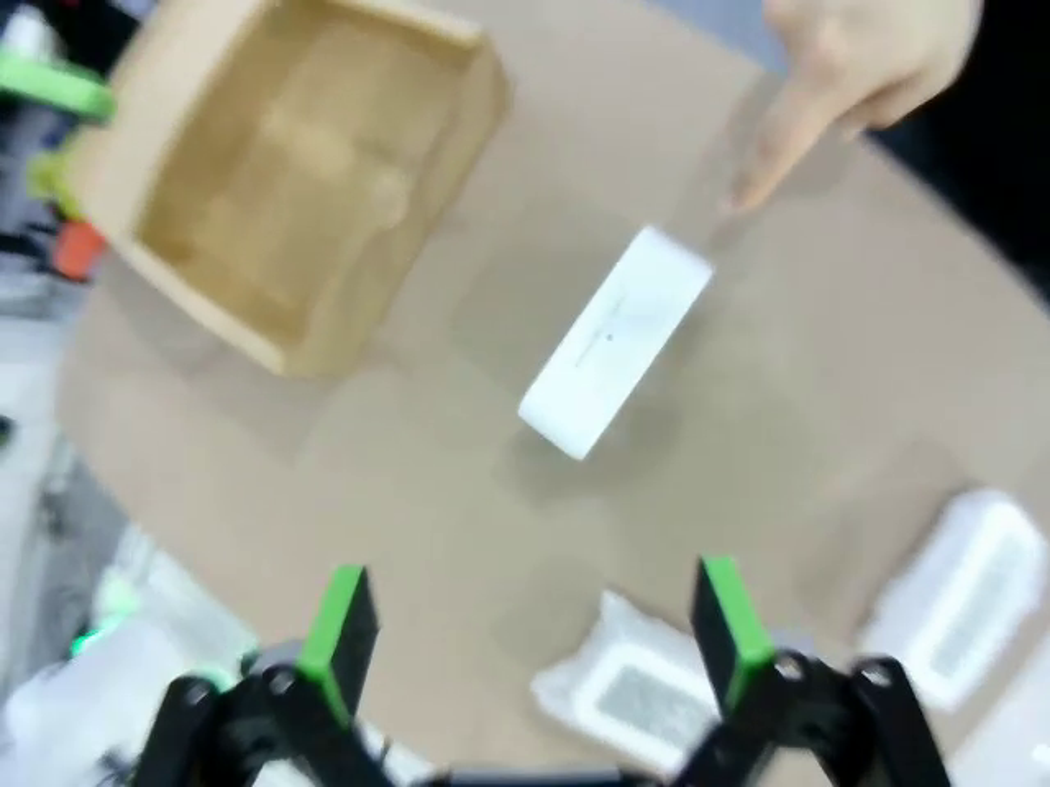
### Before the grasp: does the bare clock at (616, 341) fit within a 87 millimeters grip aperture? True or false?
True.

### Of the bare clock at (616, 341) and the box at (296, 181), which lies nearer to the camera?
The bare clock.

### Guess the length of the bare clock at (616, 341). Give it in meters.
~0.133 meters.

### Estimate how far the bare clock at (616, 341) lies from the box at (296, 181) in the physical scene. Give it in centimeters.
~28.7 centimeters.

